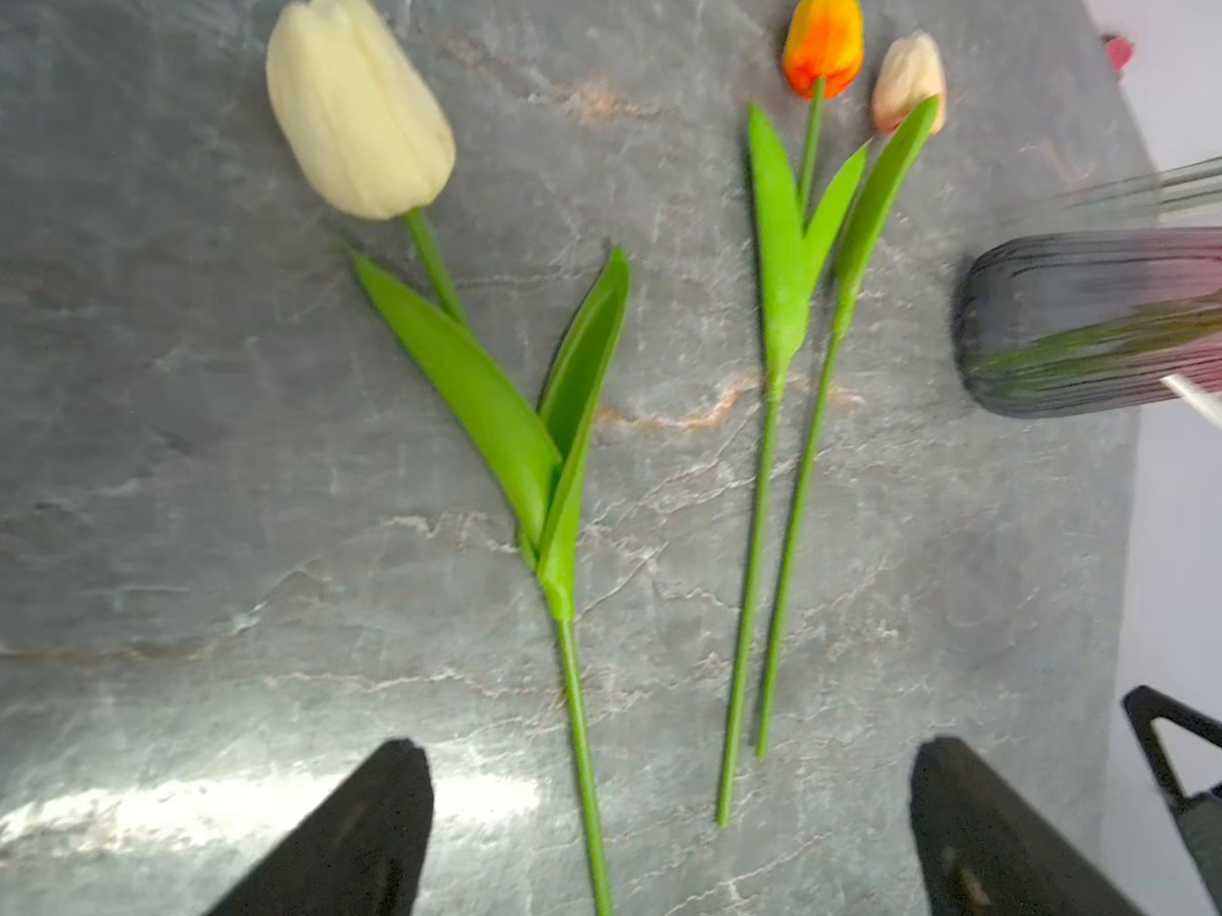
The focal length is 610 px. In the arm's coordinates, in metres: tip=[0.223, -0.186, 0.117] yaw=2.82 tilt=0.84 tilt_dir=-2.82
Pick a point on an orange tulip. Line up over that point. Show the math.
Orange tulip: pixel (826, 34)
Spot straight below the gripper: (419, 614)
Error right in the image ≈ 0.155 m
Error up in the image ≈ 0.199 m
Image right, in the arm's axes = (cos(yaw), sin(yaw)) = (cos(2.82), sin(2.82)) = (-0.949, 0.316)
Image up, in the arm's axes = (-sin(yaw), cos(yaw)) = (-0.316, -0.949)
Move = error right * image right + error up * image up = 0.155 * (-0.949, 0.316) + 0.199 * (-0.316, -0.949) = (-0.210, -0.140) m
New position = tip + move = (0.223, -0.186) + (-0.210, -0.140) = (0.013, -0.326) m
Length of the move = sqrt((-0.210)^2 + (-0.140)^2) = 0.252 m
Lined up before the move (within 0.02 m)? 0.252 >= 0.02, so no
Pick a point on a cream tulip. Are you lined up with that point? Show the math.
Cream tulip: pixel (911, 75)
Spot straight below the gripper: (419, 614)
Error right in the image ≈ 0.222 m
Error up in the image ≈ 0.206 m
Image right, in the arm's axes = (cos(yaw), sin(yaw)) = (cos(2.82), sin(2.82)) = (-0.949, 0.316)
Image up, in the arm's axes = (-sin(yaw), cos(yaw)) = (-0.316, -0.949)
Move = error right * image right + error up * image up = 0.222 * (-0.949, 0.316) + 0.206 * (-0.316, -0.949) = (-0.276, -0.125) m
New position = tip + move = (0.223, -0.186) + (-0.276, -0.125) = (-0.053, -0.311) m
Length of the move = sqrt((-0.276)^2 + (-0.125)^2) = 0.303 m
Lined up (within 0.02 m)? 0.303 >= 0.02, so no
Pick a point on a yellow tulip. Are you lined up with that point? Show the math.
Yellow tulip: pixel (355, 105)
Spot straight below the gripper: (419, 614)
Error right in the image ≈ -0.024 m
Error up in the image ≈ 0.116 m
Image right, in the arm's axes = (cos(yaw), sin(yaw)) = (cos(2.82), sin(2.82)) = (-0.949, 0.316)
Image up, in the arm's axes = (-sin(yaw), cos(yaw)) = (-0.316, -0.949)
Move = error right * image right + error up * image up = -0.024 * (-0.949, 0.316) + 0.116 * (-0.316, -0.949) = (-0.014, -0.118) m
New position = tip + move = (0.223, -0.186) + (-0.014, -0.118) = (0.209, -0.304) m
Length of the move = sqrt((-0.014)^2 + (-0.118)^2) = 0.119 m
Lined up (within 0.02 m)? 0.119 >= 0.02, so no
